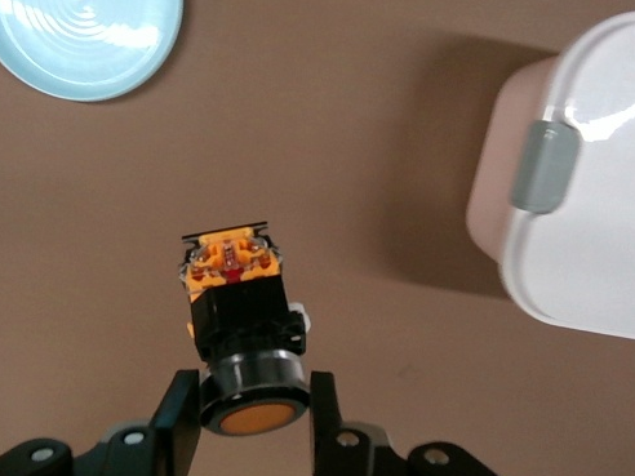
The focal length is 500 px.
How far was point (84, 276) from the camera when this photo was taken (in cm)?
50.2

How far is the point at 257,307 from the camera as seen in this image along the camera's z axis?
15.0cm

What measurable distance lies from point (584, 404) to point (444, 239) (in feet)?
0.912

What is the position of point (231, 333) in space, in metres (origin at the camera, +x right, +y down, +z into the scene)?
(-0.025, 0.028, 0.146)

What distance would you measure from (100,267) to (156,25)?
0.246 meters

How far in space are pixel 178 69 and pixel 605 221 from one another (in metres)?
0.385

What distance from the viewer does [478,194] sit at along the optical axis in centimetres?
49.4

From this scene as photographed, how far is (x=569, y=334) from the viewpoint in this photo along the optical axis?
0.589 meters

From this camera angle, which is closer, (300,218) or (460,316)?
(300,218)

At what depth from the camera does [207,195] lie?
0.498m

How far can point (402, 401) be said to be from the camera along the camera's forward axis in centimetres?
58.6

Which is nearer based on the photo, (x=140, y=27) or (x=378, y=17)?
(x=140, y=27)

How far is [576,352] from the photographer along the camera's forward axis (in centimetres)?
59.7

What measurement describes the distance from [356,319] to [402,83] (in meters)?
0.251

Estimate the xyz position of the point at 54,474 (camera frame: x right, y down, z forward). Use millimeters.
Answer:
(-56, 50, 103)

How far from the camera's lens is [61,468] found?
0.105 meters

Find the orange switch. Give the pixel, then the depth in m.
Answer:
(239, 312), 0.148 m

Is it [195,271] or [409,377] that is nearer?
[195,271]
